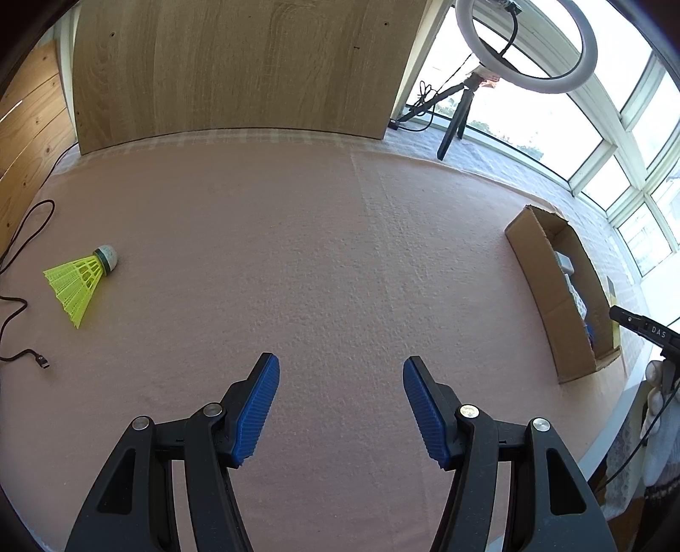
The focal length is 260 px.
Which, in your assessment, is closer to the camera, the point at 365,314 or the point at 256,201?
the point at 365,314

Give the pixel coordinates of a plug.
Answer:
[43, 361]

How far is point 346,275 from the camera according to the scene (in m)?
0.239

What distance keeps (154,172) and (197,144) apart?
79 mm

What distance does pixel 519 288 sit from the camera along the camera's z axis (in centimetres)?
29.9

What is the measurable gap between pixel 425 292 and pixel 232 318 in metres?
0.181

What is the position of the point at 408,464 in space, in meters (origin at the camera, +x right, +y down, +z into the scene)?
(0.053, 0.139, 0.169)

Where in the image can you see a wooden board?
(238, 68)

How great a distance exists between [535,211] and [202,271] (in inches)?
17.88

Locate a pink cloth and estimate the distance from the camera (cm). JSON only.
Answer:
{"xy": [297, 254], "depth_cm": 23.7}

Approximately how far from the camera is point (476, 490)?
4.1cm

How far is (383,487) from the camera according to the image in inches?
6.15

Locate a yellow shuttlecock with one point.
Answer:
(80,278)

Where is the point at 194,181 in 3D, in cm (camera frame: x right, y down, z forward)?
(-17.4, -12.7, 25.3)

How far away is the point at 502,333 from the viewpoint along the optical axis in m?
0.253

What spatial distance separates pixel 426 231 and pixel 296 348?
0.677 feet

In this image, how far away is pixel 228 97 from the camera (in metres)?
0.279

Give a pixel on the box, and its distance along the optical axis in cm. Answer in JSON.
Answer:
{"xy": [543, 289], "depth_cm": 28.1}

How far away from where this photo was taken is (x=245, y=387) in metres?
0.086

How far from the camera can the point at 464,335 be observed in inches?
9.42

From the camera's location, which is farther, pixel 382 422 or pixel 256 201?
pixel 256 201

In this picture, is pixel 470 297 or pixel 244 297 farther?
pixel 470 297
